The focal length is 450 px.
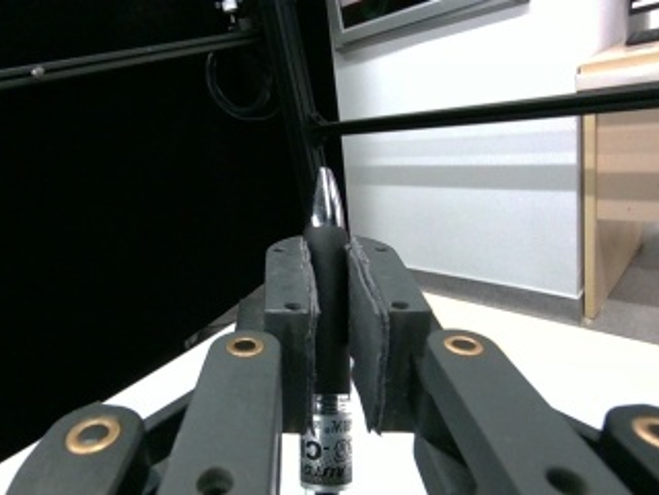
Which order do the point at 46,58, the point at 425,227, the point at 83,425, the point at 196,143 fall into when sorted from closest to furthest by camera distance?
the point at 83,425 → the point at 46,58 → the point at 196,143 → the point at 425,227

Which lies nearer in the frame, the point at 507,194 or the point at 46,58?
the point at 46,58

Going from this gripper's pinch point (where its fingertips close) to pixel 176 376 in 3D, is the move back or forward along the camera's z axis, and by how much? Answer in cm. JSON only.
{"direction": "forward", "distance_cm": 33.0}

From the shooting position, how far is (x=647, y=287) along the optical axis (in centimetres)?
147.1

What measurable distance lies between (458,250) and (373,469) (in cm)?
128.1

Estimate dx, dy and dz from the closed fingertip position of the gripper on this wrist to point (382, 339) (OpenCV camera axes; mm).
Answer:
(11, 10, -34)

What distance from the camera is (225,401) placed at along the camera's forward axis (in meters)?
0.057

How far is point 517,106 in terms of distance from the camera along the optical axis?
0.987 m

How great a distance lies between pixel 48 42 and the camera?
98.2cm

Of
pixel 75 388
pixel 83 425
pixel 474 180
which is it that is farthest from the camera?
pixel 474 180

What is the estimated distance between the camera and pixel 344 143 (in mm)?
1600

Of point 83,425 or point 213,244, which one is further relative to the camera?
point 213,244

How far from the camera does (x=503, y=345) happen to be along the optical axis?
0.429 metres

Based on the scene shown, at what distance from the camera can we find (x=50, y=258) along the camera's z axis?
102.5 centimetres

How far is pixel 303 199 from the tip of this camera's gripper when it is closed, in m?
1.376

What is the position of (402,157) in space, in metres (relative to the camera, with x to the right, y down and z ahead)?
(0.237, -0.296, 1.504)

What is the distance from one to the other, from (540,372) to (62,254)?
1.069 m

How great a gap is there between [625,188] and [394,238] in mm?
682

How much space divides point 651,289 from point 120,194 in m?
1.588

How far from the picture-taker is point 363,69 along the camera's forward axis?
1462mm

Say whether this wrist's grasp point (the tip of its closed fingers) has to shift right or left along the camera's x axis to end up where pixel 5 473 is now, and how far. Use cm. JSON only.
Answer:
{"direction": "left", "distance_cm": 27.4}

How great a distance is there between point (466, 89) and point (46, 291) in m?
1.238

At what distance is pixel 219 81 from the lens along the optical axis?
131.4cm

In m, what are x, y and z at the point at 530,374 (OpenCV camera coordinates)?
(0.156, 0.099, 0.364)

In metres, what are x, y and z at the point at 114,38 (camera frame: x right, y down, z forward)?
(-0.546, -0.532, 1.085)

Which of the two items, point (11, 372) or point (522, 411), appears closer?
point (522, 411)

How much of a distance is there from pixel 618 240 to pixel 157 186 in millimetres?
1416
